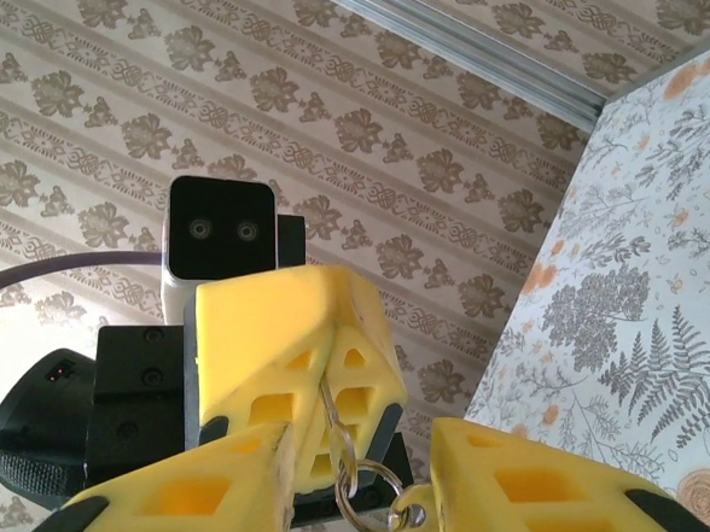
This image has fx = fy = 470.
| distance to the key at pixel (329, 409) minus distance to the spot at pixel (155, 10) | -22.2 inches |
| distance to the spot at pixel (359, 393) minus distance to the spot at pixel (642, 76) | -18.4 inches |
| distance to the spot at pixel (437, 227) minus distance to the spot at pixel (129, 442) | 22.1 inches |
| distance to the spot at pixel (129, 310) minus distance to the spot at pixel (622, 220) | 8.1 inches |
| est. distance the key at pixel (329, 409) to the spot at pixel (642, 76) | 26.1 inches |
